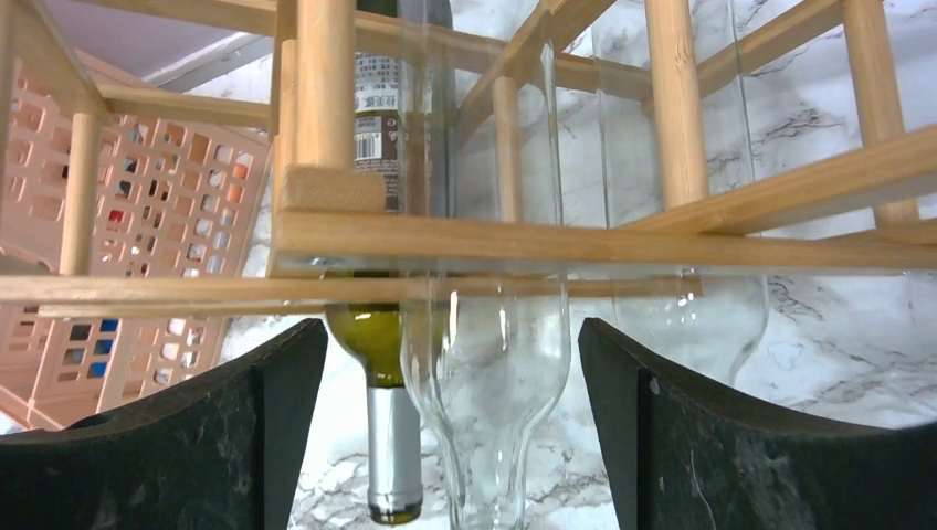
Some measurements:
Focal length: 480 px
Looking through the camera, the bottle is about 0.240 metres away.
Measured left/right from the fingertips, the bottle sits 0.049 metres to the left.
